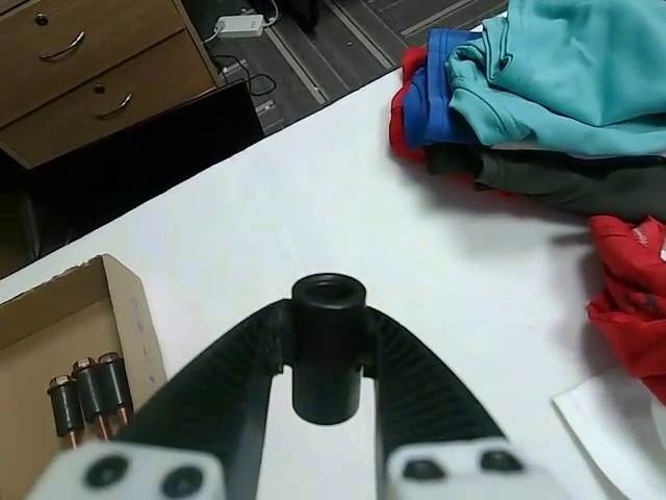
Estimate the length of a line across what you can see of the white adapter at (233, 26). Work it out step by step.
Physical span: about 18.2 cm
Edge pixels: (214, 27), (263, 25)
Span in the image = sqrt((263 - 214)^2 + (27 - 25)^2) = 49 px
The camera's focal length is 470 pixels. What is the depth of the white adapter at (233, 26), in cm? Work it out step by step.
Depth = focal length * physical span / span in the image = 470 * 18.2 / 49 = 174.6 cm
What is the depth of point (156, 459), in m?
0.077
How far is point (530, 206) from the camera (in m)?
0.376
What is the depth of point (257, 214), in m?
0.424
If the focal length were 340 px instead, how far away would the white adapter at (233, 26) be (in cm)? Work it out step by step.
Depth = focal length * physical span / span in the image = 340 * 18.2 / 49 = 126.3 cm
